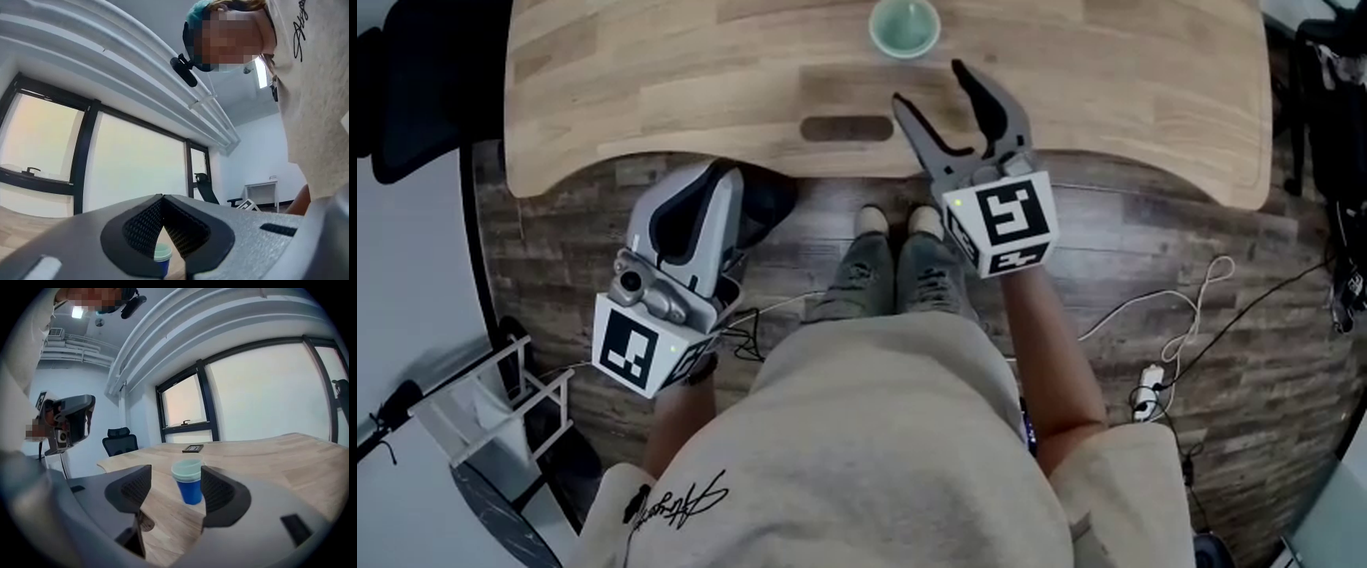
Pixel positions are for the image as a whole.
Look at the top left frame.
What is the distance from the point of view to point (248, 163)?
108.60 inches

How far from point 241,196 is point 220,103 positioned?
2.865 meters

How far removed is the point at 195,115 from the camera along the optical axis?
71.22 inches

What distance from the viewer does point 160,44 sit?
28.18 inches

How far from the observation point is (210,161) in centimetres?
265.5

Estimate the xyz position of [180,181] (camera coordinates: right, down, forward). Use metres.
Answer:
(0.118, 0.703, 1.798)

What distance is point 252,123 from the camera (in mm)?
2973

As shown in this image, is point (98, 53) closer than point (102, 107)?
Yes

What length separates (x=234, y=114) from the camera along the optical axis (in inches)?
135.19

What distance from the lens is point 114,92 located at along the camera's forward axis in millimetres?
910

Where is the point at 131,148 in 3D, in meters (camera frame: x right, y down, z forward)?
(-0.526, 0.106, 1.256)

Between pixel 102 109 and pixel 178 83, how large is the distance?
2.986 ft

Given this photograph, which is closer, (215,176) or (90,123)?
(90,123)

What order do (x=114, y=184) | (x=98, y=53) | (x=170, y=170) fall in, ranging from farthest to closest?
(x=170, y=170) → (x=114, y=184) → (x=98, y=53)

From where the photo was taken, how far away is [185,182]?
6.151ft

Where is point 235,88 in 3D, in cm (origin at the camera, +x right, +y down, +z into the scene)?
(176.6, -144.8, 276.5)

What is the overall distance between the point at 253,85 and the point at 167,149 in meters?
3.056

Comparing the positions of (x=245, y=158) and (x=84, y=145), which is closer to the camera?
(x=84, y=145)

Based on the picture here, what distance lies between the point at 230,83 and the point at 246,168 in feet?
7.742

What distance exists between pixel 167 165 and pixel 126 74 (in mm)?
1345

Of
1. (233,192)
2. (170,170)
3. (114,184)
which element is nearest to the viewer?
(114,184)

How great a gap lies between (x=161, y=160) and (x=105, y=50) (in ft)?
4.867

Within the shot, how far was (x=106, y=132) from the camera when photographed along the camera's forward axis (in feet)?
3.498
